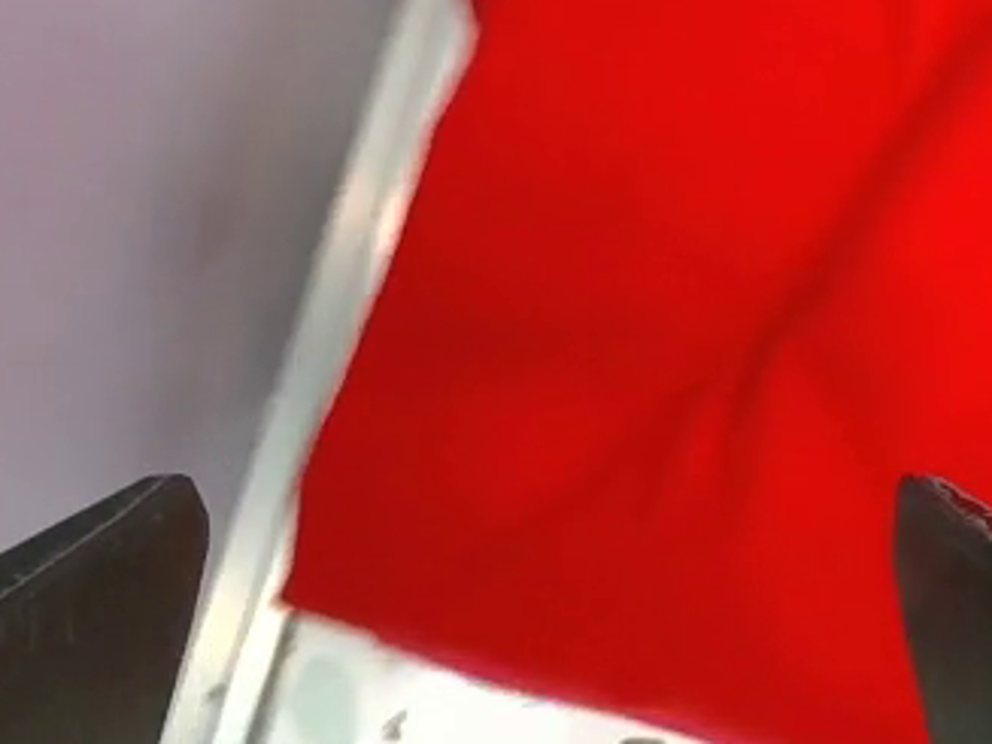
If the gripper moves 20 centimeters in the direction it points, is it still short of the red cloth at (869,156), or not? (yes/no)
No.
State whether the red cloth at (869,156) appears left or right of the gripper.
right
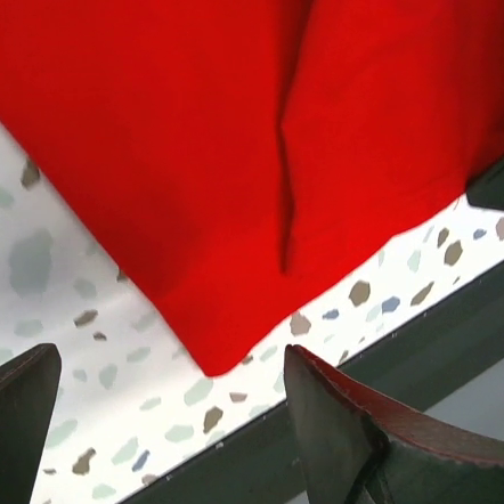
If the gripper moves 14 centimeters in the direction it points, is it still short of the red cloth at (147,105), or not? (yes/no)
No.
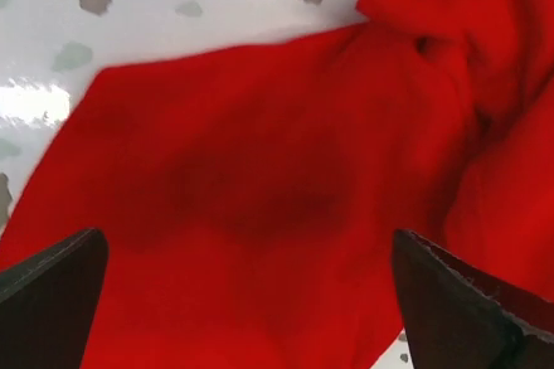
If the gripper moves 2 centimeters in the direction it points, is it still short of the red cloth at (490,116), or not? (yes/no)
Yes.
